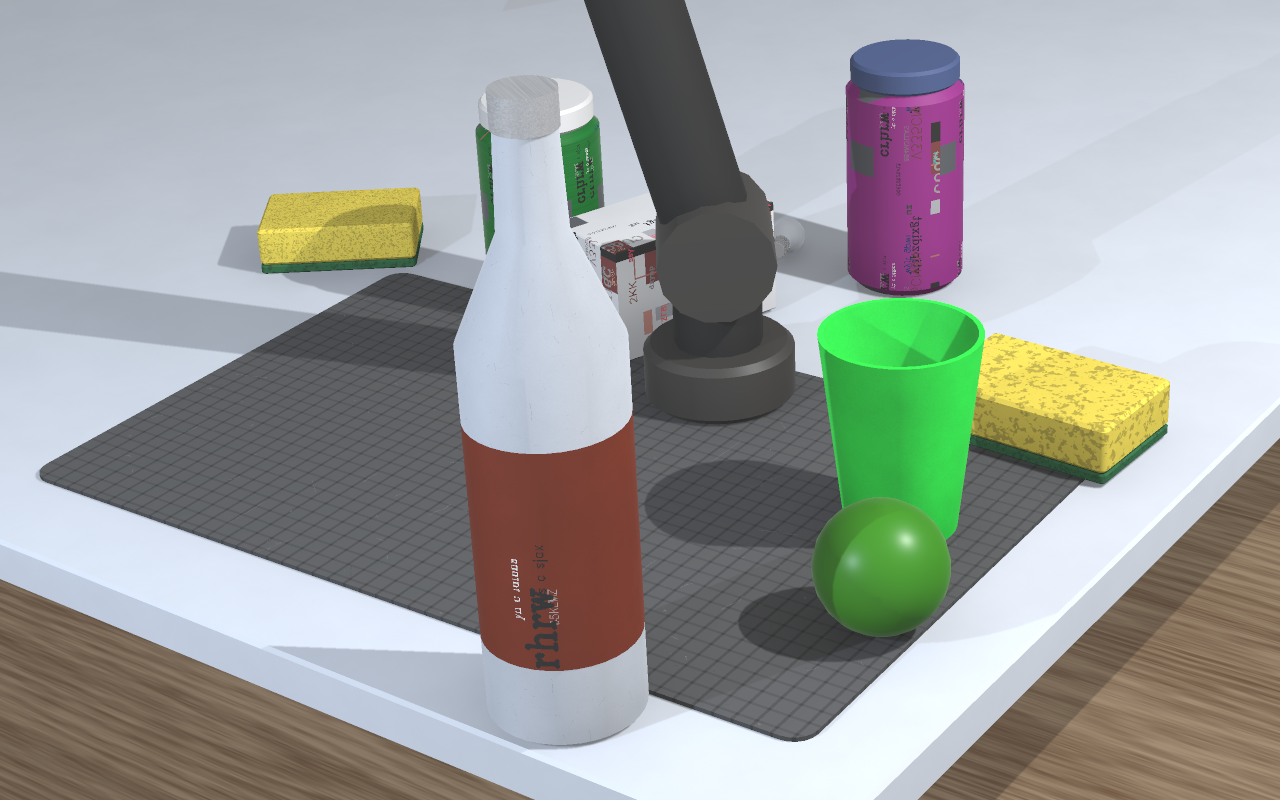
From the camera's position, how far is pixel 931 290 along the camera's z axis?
4.948 feet

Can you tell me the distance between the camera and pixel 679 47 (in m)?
1.28

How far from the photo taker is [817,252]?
157.7 centimetres

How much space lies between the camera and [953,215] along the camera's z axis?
1492 millimetres

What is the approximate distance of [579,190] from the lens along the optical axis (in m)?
1.46

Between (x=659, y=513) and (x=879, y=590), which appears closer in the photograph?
(x=879, y=590)

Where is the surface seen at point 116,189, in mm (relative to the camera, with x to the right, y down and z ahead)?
(-381, -153, 1743)

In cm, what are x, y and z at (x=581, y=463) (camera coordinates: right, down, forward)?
(-2.5, 2.7, 102.5)

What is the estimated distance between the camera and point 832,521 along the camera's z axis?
114.0cm

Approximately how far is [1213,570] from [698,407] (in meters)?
1.17

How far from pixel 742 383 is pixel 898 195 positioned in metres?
0.20

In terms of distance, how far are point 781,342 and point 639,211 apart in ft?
0.48

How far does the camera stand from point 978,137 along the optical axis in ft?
5.74

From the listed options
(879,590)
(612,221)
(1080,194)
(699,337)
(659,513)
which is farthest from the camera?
(1080,194)

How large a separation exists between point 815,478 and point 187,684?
1.14 metres

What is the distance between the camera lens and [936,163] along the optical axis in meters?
1.47

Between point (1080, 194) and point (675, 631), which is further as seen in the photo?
point (1080, 194)
